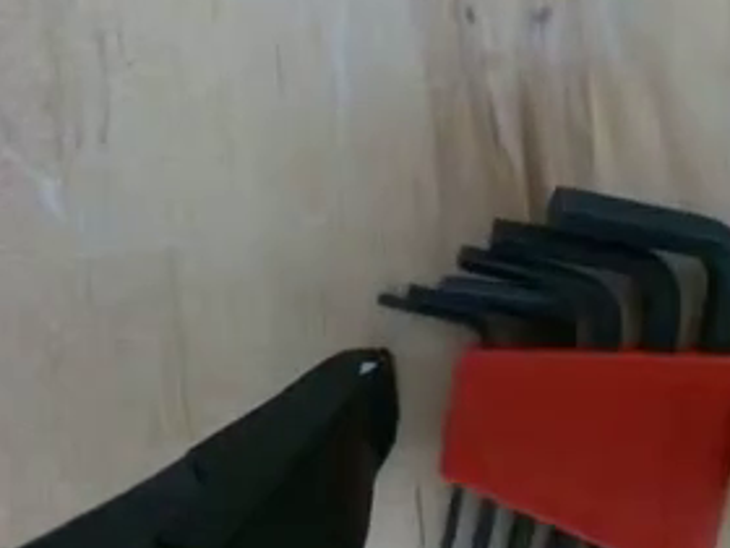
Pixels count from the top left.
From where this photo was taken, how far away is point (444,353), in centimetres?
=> 10.3
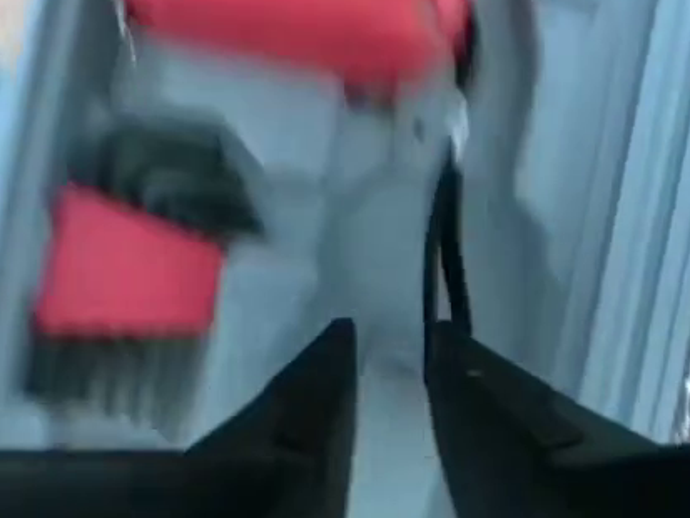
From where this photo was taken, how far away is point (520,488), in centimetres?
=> 6.4
